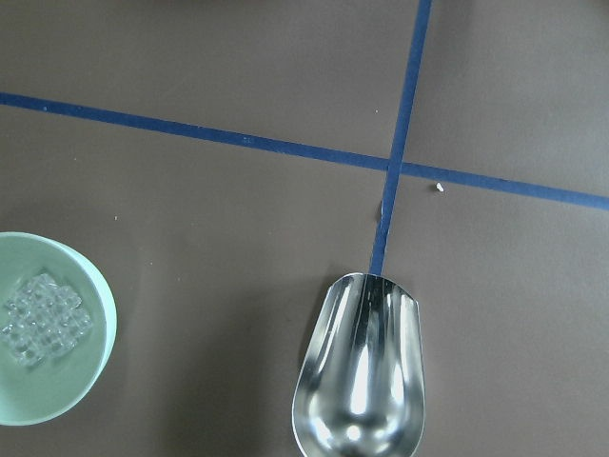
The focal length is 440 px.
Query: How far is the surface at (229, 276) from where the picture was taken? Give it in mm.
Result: 360
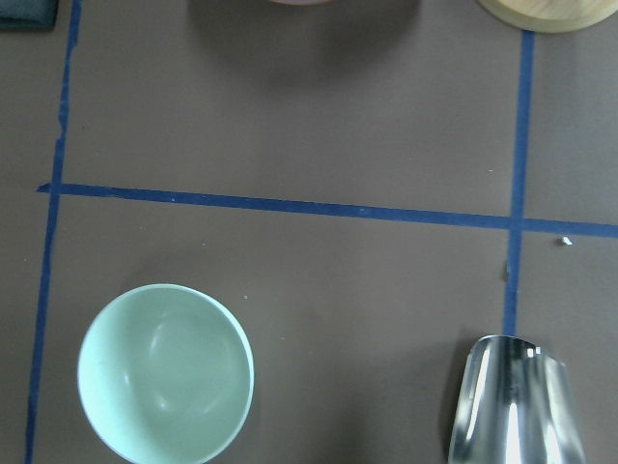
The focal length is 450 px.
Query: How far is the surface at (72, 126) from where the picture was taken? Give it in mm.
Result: 409
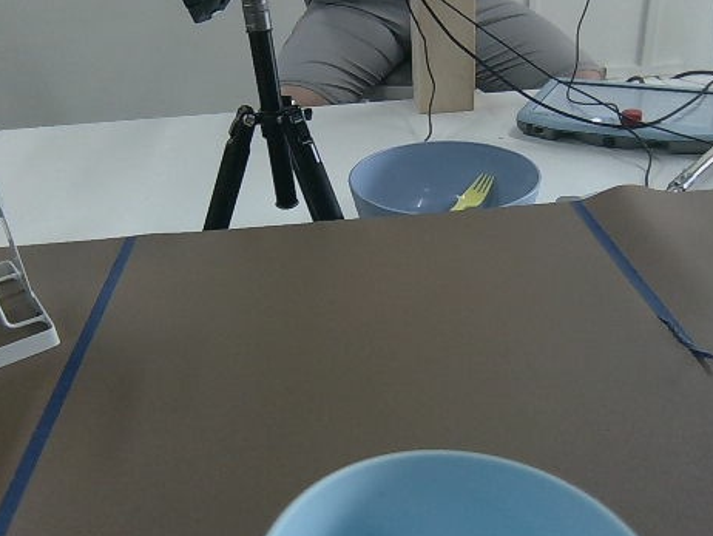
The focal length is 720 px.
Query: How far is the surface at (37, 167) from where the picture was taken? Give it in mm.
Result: 1096
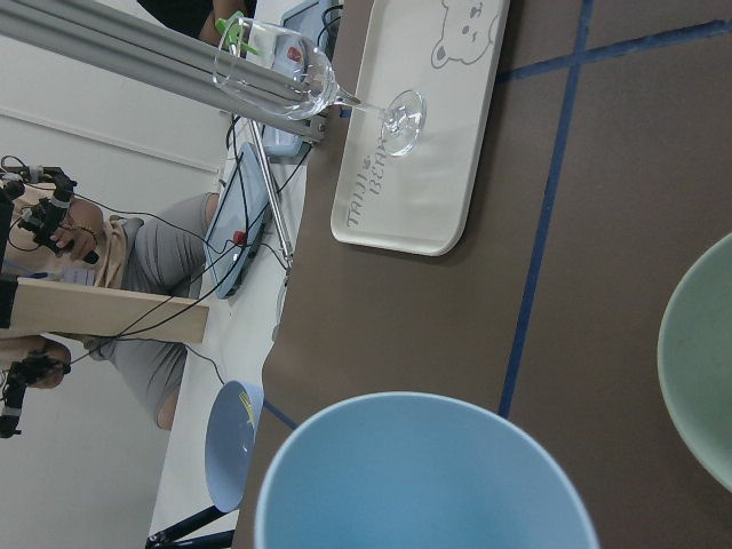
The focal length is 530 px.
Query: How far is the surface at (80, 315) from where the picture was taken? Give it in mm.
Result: 1133
